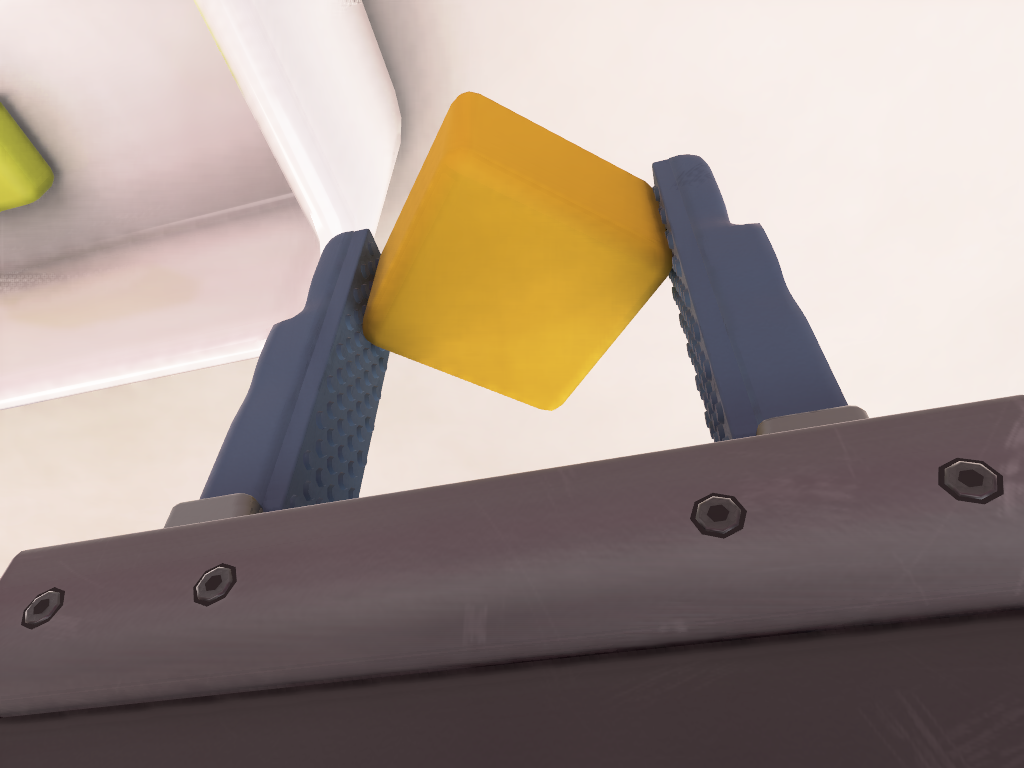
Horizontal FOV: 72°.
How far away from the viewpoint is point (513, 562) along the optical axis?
0.211ft

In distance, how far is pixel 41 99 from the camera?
12.78 inches

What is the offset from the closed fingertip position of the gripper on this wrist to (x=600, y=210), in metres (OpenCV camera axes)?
(0.014, 0.003, -0.033)

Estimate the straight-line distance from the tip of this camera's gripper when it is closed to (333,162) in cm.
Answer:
11.6

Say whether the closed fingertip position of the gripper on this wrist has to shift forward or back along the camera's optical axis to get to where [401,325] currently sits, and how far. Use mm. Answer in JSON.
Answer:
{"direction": "back", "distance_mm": 21}

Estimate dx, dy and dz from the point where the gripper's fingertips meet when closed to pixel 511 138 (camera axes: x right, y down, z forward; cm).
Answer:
(-0.1, -1.0, -3.1)

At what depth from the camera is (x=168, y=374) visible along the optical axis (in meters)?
0.293

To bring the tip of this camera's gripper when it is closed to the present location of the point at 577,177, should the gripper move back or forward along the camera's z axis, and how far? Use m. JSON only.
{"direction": "back", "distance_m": 0.028}

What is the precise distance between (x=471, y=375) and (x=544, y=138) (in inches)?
1.84

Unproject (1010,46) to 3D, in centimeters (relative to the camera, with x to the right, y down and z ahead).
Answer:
(23.0, -15.6, 32.3)

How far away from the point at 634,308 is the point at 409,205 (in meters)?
0.046

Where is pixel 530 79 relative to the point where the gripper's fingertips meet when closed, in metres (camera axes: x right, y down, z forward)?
(0.008, -0.114, 0.183)

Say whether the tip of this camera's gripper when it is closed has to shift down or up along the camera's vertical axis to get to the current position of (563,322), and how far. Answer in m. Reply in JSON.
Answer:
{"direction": "down", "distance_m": 0.021}

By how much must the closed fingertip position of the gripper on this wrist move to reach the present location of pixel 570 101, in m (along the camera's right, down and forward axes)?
(0.028, -0.106, 0.190)

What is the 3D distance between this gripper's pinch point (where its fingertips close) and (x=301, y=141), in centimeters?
10.9

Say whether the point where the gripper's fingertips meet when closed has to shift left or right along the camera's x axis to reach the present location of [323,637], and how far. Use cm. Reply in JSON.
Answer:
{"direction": "left", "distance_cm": 1.8}

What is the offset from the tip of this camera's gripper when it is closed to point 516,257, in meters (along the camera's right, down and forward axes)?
(0.000, 0.010, -0.031)

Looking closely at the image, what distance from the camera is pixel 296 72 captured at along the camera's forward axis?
0.222 m

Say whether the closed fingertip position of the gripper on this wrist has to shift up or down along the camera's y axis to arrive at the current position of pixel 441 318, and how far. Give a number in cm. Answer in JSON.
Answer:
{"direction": "down", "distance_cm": 2.0}

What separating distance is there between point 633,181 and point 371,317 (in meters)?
0.057
